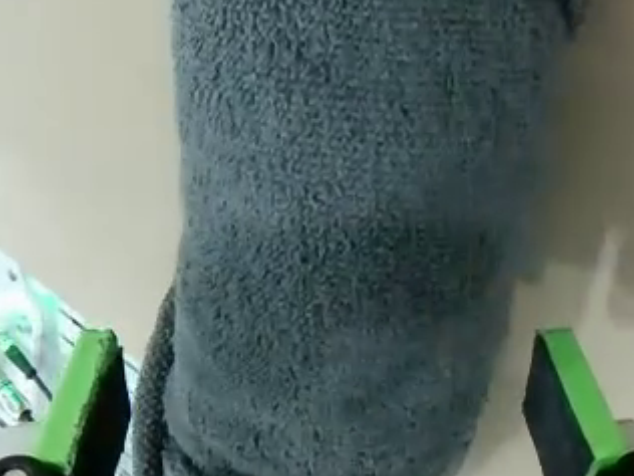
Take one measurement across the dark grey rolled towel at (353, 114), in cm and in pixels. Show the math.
Real size ≈ 6.4 cm
Edge pixels: (177, 106), (550, 123)
Size in pixels = sqrt((550 - 177)^2 + (123 - 106)^2) = 373 px
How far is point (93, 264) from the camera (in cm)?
29.7
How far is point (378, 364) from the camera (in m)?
0.124
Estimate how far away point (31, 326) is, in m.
0.598
